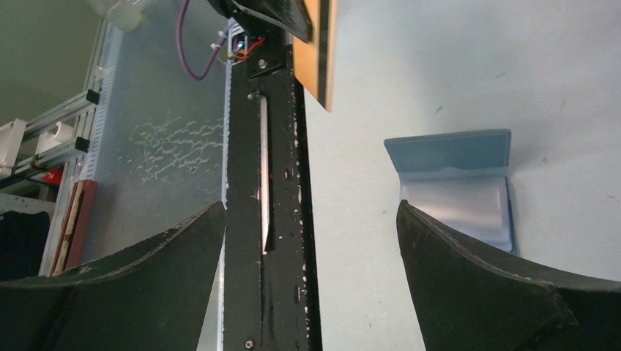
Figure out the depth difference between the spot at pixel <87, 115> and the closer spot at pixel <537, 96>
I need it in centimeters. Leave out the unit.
40.0
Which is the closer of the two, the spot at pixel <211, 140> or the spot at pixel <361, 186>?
spot at pixel <361, 186>
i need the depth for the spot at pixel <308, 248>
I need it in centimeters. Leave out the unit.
38.2
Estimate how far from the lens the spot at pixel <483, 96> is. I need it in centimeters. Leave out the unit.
34.3
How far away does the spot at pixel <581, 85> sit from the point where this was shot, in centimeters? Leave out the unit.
30.4
